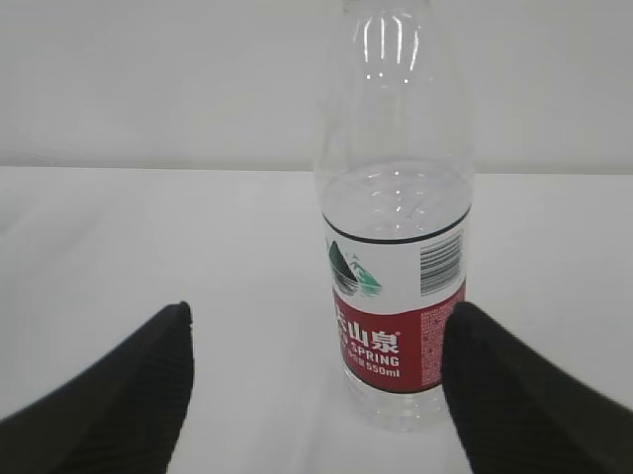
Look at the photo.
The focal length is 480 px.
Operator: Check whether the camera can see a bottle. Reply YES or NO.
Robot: YES
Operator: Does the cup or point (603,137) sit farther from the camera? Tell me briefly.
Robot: The camera can't see the cup from here.
